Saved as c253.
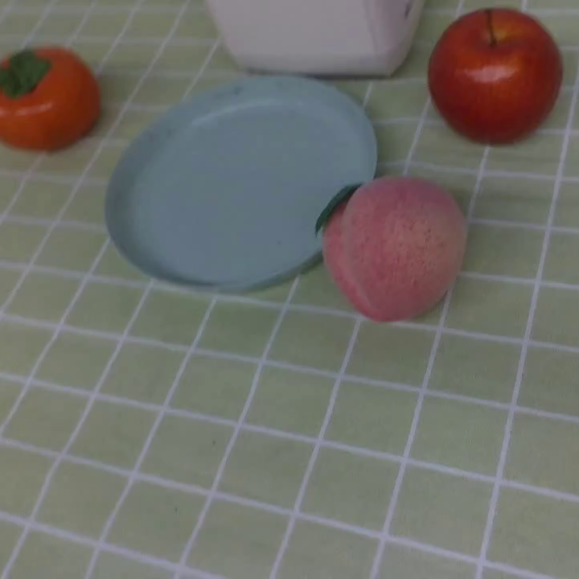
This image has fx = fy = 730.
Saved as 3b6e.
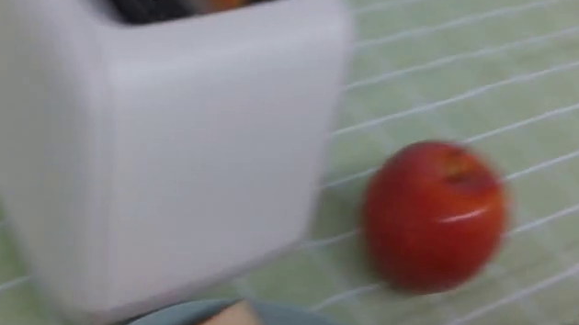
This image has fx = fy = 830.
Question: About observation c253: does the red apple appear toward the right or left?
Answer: right

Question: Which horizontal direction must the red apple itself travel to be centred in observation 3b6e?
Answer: left

